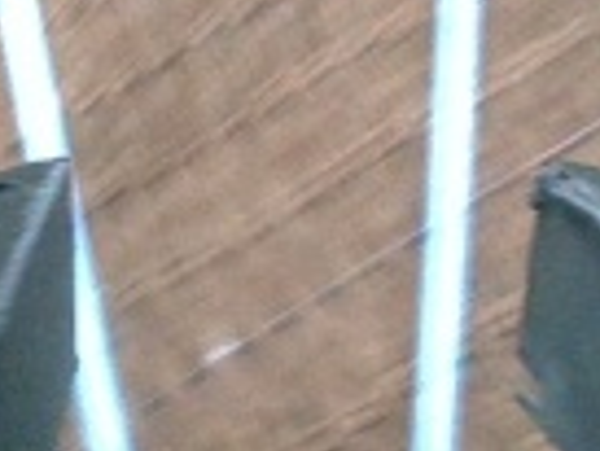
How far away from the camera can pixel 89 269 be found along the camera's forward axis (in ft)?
0.709

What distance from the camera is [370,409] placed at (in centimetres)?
19.8

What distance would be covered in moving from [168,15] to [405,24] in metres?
0.058

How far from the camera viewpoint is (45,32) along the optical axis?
0.792ft

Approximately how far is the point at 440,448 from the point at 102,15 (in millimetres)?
135

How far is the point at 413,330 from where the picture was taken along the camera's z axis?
20.4 centimetres

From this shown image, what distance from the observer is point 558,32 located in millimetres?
228

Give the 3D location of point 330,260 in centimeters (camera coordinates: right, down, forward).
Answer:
(0.6, 0.8, 21.2)

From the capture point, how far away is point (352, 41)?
0.763 feet

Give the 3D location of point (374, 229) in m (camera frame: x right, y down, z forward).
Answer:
(0.016, 0.001, 0.214)

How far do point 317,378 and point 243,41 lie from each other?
86 millimetres

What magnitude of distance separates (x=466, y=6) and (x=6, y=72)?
4.45 inches

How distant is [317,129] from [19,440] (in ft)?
0.478

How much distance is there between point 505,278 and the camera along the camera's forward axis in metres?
0.207

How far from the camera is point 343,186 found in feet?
0.717

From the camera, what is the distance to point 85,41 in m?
0.239

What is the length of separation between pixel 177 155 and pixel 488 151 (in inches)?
2.80

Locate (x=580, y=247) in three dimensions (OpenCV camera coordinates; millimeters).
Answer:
(30, 3, 104)
